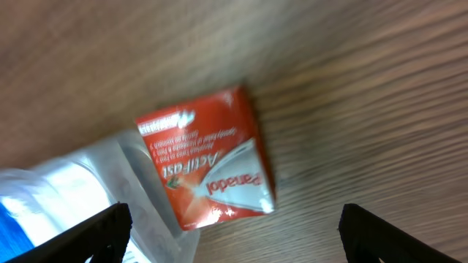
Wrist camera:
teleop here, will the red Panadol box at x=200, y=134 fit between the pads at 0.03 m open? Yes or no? No
